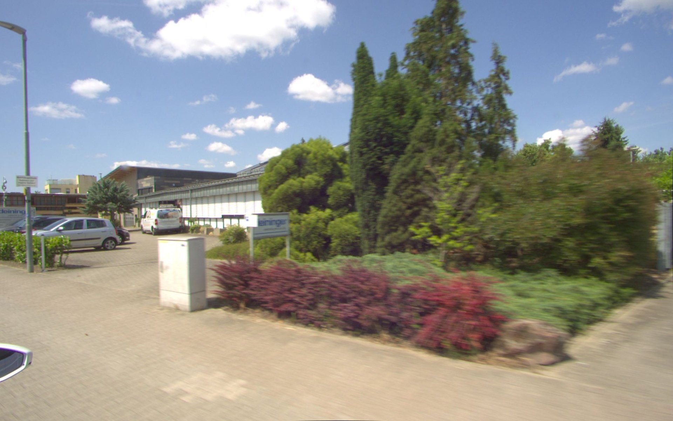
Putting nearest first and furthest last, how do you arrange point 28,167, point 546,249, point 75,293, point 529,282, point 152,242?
point 529,282 < point 546,249 < point 75,293 < point 28,167 < point 152,242

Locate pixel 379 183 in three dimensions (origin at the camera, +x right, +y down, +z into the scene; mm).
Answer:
(1006, -753, 8130)

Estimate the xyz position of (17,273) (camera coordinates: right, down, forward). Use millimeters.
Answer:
(-8507, 1454, 9147)

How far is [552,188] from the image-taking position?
6.29 m

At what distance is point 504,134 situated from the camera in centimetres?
1143

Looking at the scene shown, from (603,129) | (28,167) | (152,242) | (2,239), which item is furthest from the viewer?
(603,129)

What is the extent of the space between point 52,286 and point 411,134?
8386 mm

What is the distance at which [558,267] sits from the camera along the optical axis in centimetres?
658

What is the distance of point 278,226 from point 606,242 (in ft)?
19.4

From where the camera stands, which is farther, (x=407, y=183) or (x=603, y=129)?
(x=603, y=129)

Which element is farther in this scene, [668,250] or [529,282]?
[668,250]

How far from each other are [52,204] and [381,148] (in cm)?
6996

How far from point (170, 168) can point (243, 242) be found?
174ft

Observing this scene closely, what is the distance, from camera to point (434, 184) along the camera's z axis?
266 inches

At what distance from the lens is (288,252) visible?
9.20m

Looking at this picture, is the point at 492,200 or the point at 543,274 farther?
the point at 492,200

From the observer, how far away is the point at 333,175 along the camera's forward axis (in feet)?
33.3

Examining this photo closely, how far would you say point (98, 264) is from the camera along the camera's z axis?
1099 centimetres

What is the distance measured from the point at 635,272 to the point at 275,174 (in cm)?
814

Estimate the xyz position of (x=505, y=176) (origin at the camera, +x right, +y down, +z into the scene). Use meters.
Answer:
(3.70, -0.84, 7.53)

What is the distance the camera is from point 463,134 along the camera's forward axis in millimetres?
9243

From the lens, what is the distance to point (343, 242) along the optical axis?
9443 mm

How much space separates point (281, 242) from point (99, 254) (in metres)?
8.90
